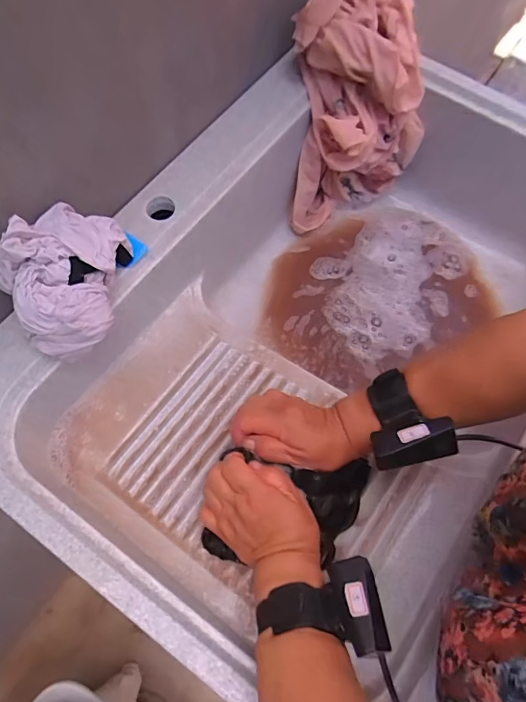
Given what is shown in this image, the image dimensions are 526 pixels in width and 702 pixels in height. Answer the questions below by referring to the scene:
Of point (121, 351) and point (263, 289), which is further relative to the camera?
point (263, 289)

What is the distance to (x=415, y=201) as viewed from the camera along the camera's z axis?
773 mm

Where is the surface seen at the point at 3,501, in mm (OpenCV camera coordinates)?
(-246, 145, 381)

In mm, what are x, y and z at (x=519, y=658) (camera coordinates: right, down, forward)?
(132, 159, 200)

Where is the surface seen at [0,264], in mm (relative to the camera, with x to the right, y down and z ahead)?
(-247, -77, 408)

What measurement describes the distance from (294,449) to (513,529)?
186 millimetres

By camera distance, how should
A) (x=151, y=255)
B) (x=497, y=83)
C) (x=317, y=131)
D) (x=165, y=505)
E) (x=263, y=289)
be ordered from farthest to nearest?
(x=497, y=83) → (x=263, y=289) → (x=317, y=131) → (x=151, y=255) → (x=165, y=505)

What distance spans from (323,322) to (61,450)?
1.391 ft

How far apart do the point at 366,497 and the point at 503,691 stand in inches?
9.59

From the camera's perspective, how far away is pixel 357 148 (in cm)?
63.1

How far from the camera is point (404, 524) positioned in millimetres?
421

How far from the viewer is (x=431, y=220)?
778mm

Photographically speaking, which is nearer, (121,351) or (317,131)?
(121,351)

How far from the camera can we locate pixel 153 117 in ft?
1.717

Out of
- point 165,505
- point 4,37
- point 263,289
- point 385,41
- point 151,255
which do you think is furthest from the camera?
point 263,289

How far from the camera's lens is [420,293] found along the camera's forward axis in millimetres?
727

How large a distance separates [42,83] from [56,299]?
17.7 cm

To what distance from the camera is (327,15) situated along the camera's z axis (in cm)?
55.9

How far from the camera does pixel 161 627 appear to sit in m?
0.337

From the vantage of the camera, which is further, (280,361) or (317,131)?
(317,131)

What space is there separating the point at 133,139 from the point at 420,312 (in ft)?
1.589

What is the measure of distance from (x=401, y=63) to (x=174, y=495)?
1.985 feet

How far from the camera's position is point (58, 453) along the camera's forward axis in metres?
0.481
